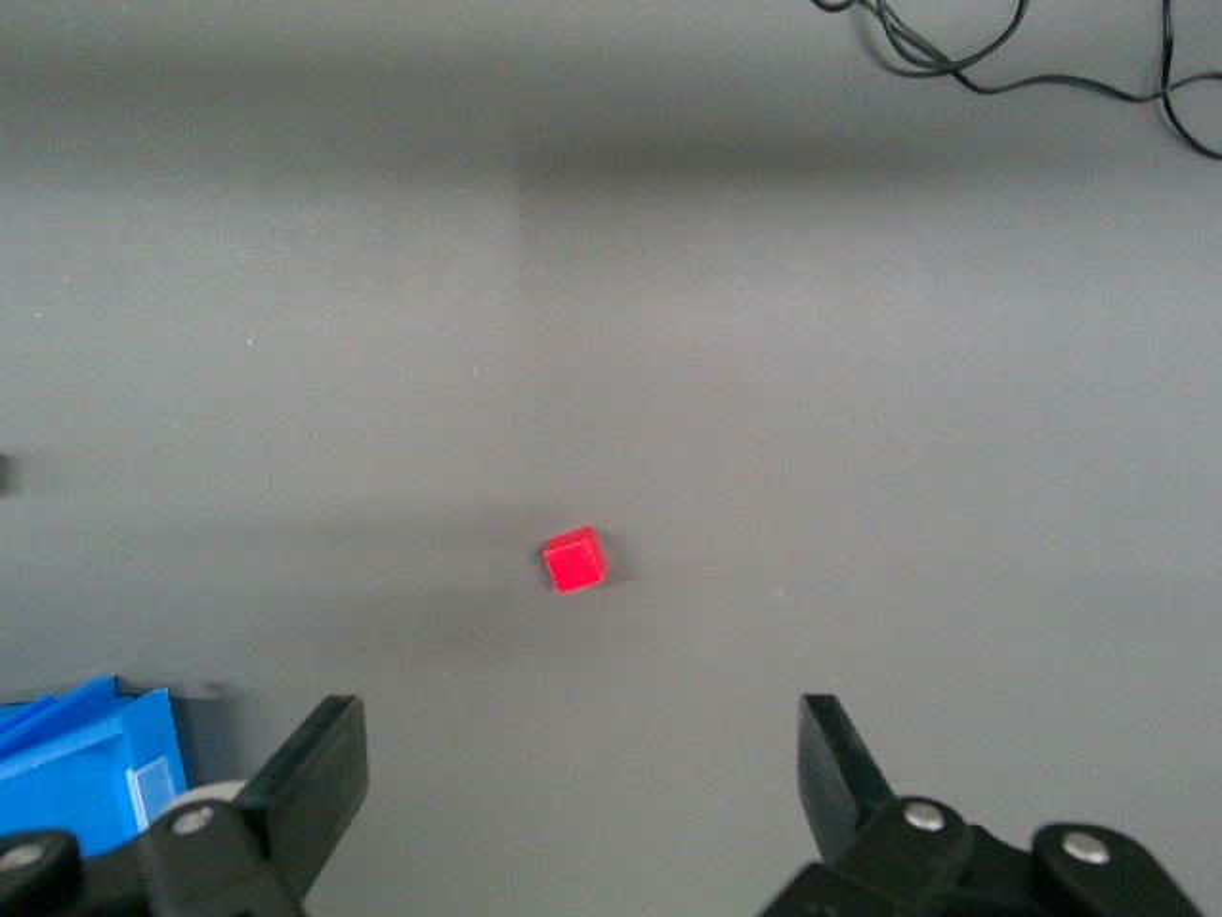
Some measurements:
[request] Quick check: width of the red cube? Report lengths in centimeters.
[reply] 4.2 centimetres.
